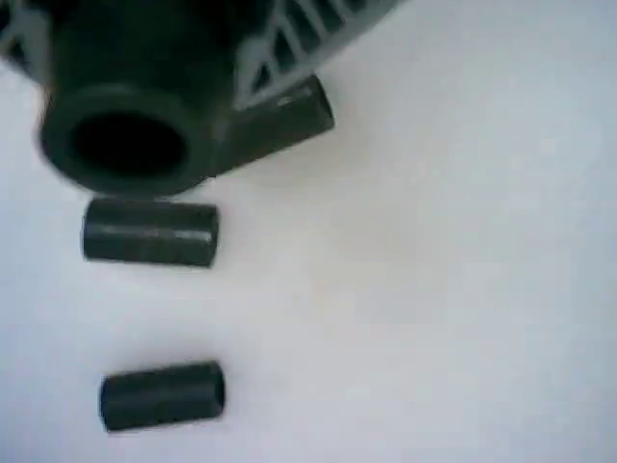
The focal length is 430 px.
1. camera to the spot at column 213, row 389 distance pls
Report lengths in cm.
about 20.9 cm
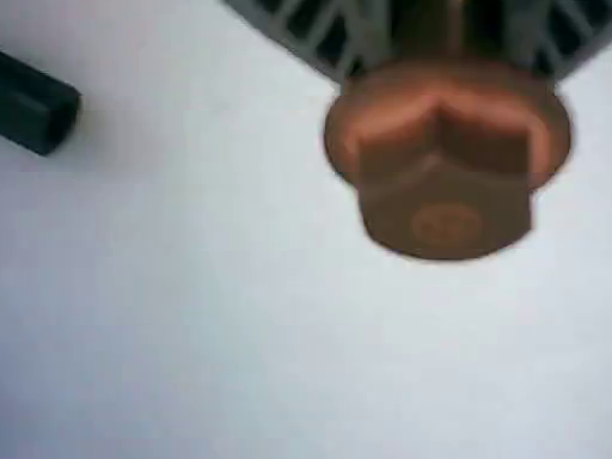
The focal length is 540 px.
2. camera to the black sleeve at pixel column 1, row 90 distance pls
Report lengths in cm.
about 25.4 cm
